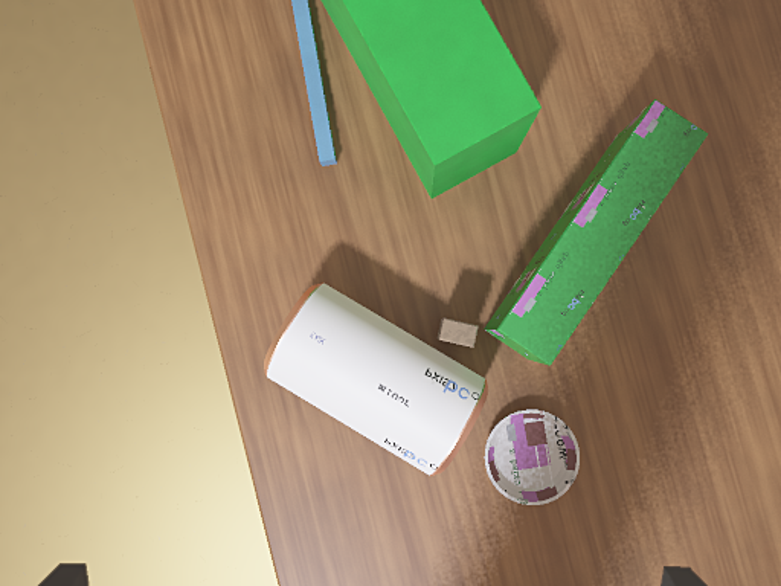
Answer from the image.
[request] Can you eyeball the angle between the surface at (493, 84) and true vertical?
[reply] 90°.
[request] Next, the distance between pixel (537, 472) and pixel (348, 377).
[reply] 145 mm.
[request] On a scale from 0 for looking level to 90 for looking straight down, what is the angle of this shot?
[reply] 86°.
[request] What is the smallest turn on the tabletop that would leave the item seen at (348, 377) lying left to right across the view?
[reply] 31°.
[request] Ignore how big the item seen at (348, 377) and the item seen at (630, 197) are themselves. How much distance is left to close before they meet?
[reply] 26 mm.
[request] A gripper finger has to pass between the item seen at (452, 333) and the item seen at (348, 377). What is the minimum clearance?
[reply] 6 mm.
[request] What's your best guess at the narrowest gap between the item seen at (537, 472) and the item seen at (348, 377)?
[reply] 18 mm.
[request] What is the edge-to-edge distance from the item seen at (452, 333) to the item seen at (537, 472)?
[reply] 50 mm.
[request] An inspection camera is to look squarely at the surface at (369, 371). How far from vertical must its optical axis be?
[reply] 7°.
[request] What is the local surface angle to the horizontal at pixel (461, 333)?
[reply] 0°.
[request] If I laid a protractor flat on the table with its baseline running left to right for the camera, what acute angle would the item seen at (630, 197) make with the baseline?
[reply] 55°.
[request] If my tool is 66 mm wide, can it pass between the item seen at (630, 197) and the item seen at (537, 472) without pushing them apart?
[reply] No.
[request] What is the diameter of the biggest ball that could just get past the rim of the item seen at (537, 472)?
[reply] 55 mm.
